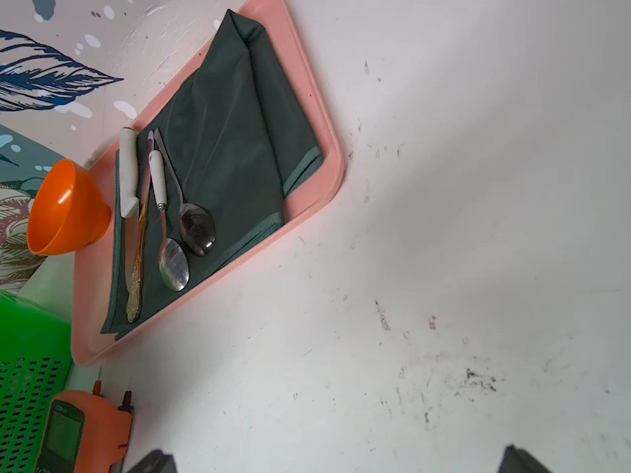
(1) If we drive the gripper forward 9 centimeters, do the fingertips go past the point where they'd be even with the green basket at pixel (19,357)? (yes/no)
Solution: No
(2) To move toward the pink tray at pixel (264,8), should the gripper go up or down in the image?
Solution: Up
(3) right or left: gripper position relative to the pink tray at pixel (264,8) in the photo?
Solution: Right
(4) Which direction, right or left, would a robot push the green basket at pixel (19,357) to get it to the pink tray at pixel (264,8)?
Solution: Right
